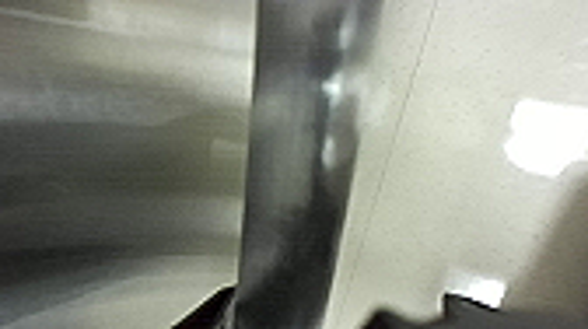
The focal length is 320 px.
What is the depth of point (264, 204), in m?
0.09
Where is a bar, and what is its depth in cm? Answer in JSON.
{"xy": [292, 166], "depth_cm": 8.8}
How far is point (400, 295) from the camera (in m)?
0.90
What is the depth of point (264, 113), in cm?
8.4
